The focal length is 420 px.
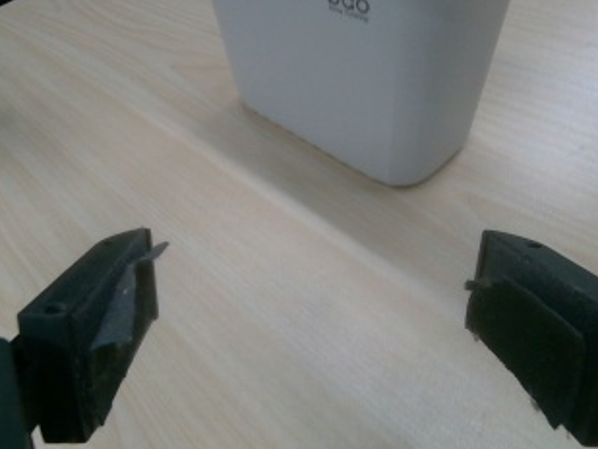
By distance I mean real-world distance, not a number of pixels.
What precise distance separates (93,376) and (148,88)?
0.939 ft

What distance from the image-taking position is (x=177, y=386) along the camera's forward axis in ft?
0.567

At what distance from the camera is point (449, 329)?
17.7 cm

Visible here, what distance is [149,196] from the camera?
0.241m

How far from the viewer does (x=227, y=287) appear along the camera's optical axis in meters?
0.199

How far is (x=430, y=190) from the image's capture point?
221mm

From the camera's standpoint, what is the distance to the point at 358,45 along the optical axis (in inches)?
6.68

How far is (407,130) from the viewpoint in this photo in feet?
0.627

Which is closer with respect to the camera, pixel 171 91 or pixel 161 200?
pixel 161 200

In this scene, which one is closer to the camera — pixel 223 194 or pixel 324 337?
pixel 324 337

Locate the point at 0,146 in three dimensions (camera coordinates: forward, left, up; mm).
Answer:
(288, 214, 56)

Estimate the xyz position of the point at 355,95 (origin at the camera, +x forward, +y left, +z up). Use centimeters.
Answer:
(19.1, -2.5, 5.8)

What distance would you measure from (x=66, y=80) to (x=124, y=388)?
0.271 metres

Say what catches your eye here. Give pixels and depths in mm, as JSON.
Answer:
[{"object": "holder", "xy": [368, 78], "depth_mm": 178}]

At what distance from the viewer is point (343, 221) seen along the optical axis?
0.706 ft

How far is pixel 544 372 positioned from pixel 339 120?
15.9 centimetres

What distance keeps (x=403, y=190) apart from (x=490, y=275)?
0.134 metres

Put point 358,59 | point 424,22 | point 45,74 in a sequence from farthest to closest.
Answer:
point 45,74
point 358,59
point 424,22
